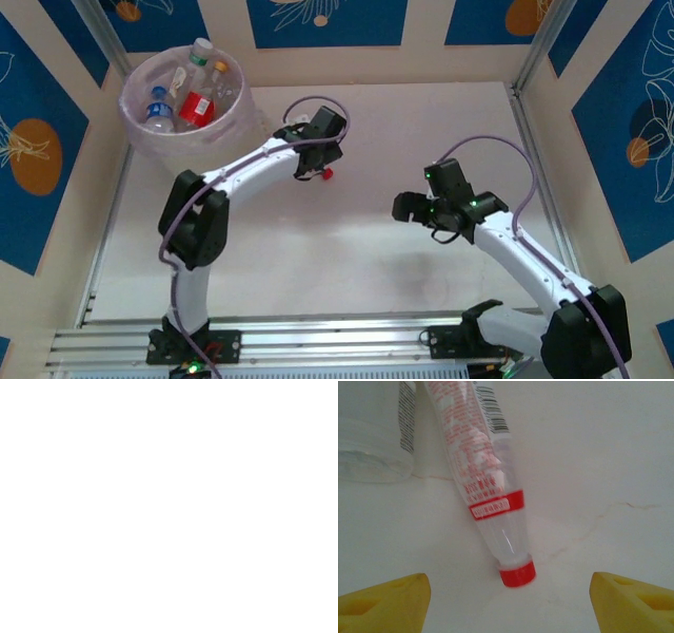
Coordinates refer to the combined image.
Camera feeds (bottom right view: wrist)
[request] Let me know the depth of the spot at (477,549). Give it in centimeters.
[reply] ~18.6 centimeters
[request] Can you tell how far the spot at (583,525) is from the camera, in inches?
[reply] ~8.4 inches
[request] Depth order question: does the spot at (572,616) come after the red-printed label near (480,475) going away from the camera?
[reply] yes
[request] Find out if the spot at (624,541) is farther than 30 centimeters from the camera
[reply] no
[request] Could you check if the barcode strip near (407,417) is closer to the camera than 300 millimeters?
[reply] yes
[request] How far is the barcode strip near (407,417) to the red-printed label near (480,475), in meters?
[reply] ~0.068 meters
